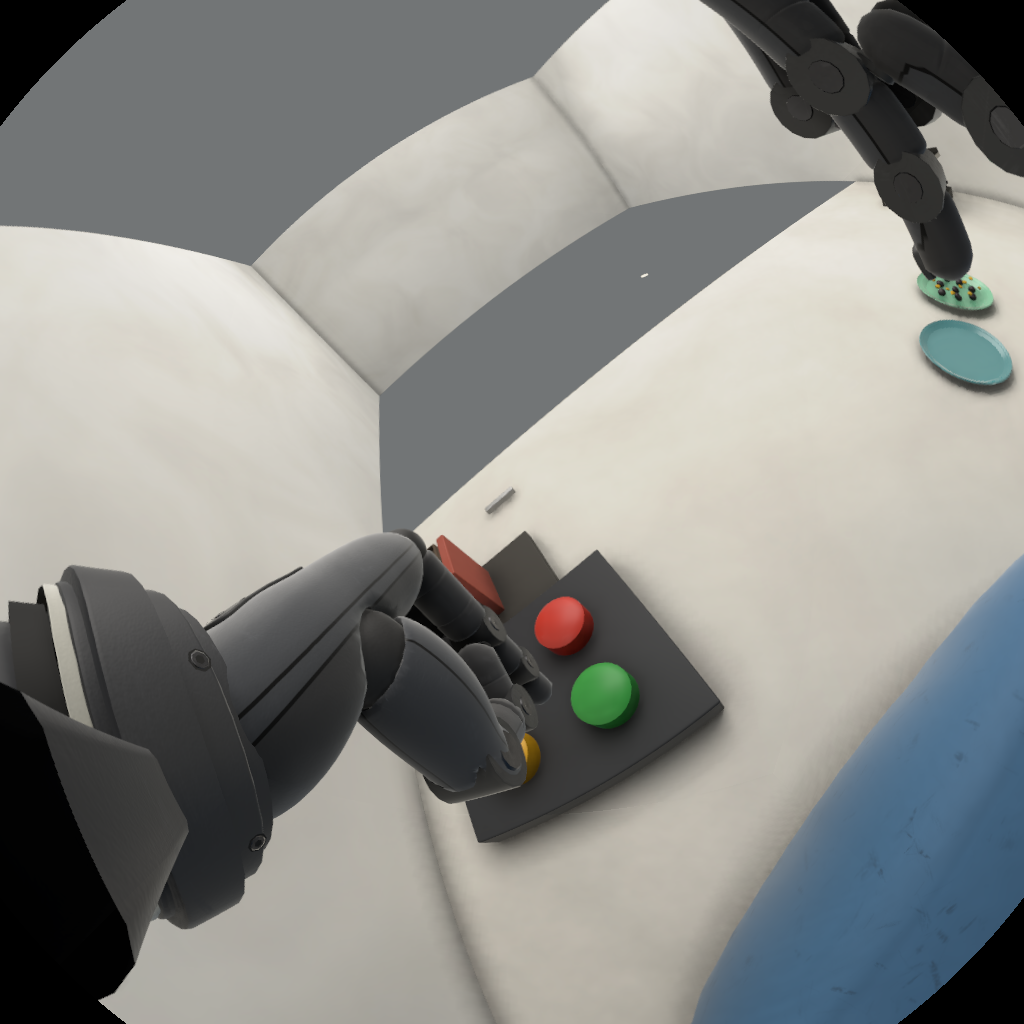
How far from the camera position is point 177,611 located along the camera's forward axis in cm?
4.5

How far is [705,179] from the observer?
1.223 metres

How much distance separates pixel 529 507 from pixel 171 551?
0.503m

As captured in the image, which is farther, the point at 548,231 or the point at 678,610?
the point at 548,231

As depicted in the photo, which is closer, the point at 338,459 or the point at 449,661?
the point at 449,661

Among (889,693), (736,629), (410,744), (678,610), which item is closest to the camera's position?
(410,744)

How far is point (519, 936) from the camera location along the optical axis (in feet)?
0.672

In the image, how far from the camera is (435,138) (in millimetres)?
1369

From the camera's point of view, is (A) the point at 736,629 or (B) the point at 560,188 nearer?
(A) the point at 736,629

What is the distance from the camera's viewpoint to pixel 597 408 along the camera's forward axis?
0.659 meters

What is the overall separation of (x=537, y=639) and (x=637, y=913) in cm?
28.8

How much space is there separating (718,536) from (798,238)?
90.4cm

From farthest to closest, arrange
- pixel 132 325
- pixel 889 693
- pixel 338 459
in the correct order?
pixel 338 459 → pixel 132 325 → pixel 889 693

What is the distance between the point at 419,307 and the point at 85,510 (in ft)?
6.581

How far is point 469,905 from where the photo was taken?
24.9 centimetres

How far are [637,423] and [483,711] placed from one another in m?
0.554

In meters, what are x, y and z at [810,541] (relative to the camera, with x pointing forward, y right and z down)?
(0.300, 0.293, 0.029)

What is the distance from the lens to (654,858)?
21.2 centimetres

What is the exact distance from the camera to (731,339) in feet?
1.799

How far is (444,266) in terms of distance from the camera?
1.799 metres

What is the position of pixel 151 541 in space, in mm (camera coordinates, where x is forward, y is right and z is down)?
(289, -392, 32)

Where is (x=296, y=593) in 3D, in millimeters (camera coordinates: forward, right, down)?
(70, -45, 17)

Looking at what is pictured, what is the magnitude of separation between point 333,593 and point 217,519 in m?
0.490
